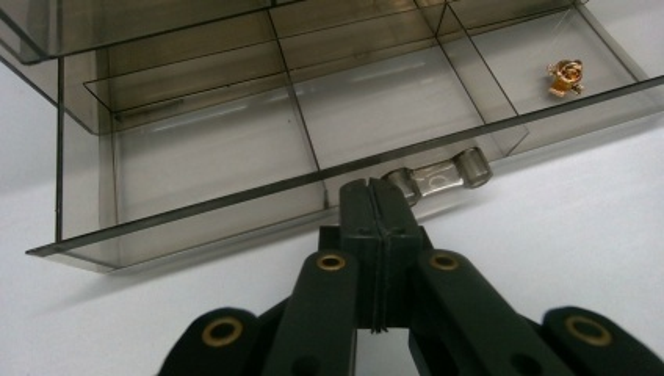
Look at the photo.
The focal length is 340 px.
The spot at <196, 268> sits 11.7 cm from the camera.
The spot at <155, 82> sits 13.0 cm from the camera.
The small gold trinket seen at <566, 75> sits 14.5 cm from the camera.
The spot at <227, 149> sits 13.6 cm from the camera.
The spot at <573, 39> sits 16.1 cm from the camera.
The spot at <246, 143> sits 13.7 cm from the camera.
